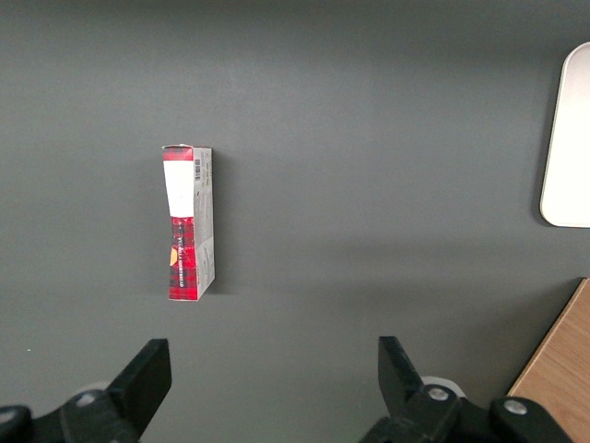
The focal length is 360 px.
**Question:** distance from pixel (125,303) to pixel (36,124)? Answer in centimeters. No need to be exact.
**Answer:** approx. 30 cm

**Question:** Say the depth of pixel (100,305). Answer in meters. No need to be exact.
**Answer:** approx. 0.58 m

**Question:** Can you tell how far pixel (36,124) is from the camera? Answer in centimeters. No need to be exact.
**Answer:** approx. 52 cm

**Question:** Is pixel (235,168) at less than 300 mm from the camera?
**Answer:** no

